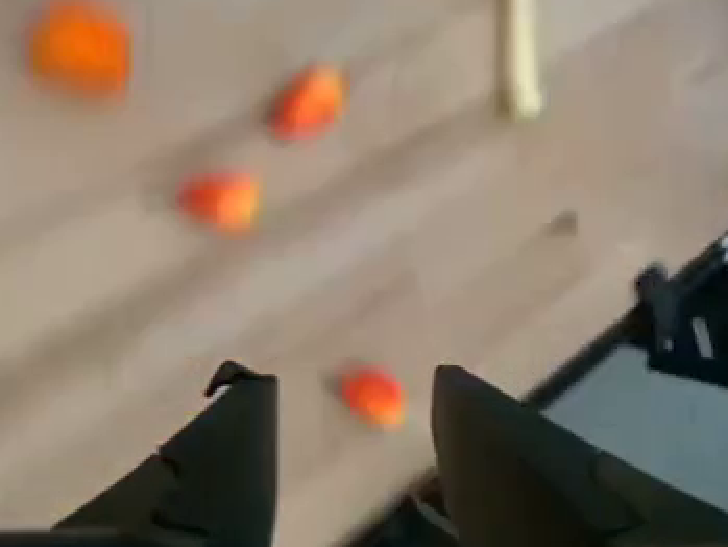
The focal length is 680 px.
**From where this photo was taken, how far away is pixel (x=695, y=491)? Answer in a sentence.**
It's about 236.4 cm away.

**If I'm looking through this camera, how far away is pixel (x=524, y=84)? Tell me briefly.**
Roughly 41.4 cm from the viewpoint.

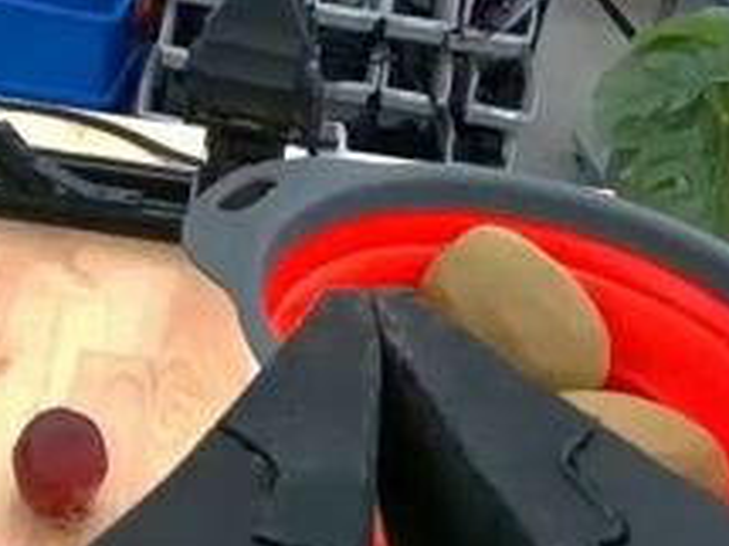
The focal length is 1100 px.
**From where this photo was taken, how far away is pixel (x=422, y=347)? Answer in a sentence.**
It's about 9.0 cm away.

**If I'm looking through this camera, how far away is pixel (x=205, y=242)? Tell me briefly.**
Roughly 34.1 cm from the viewpoint.

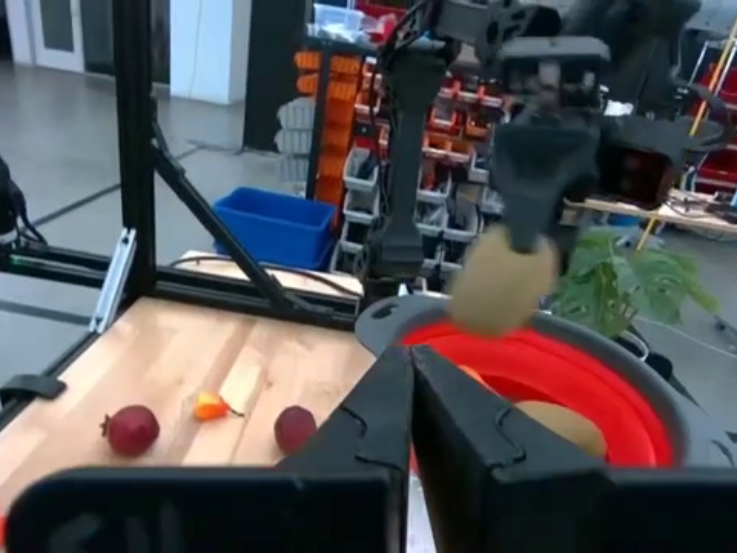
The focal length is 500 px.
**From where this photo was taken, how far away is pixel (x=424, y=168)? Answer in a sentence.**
It's about 233.4 cm away.

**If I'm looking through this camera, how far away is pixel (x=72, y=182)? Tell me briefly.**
Roughly 346.9 cm from the viewpoint.

